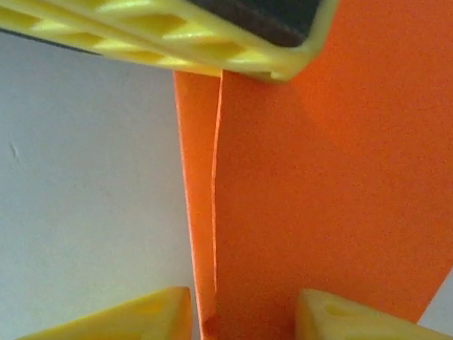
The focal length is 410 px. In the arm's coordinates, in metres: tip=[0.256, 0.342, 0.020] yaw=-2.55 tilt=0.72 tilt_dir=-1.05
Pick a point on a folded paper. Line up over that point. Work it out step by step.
Folded paper: pixel (378, 119)
Where the gripper would land: (244, 307)
Error right in the image: about 0.035 m
Error up in the image: about 0.048 m
Image right, in the arm's axes = (cos(yaw), sin(yaw)) = (cos(-2.55), sin(-2.55)) = (-0.830, -0.558)
Image up, in the arm's axes = (-sin(yaw), cos(yaw)) = (0.558, -0.830)
Move = error right * image right + error up * image up = 0.035 * (-0.830, -0.558) + 0.048 * (0.558, -0.830) = (-0.002, -0.059) m
Target = tip + move = (0.256, 0.342) + (-0.002, -0.059) = (0.254, 0.283) m
Distance to move = sqrt((-0.002)^2 + (-0.059)^2) = 0.059 m
Lined up already (within 0.02 m)? 0.059 >= 0.02, so no
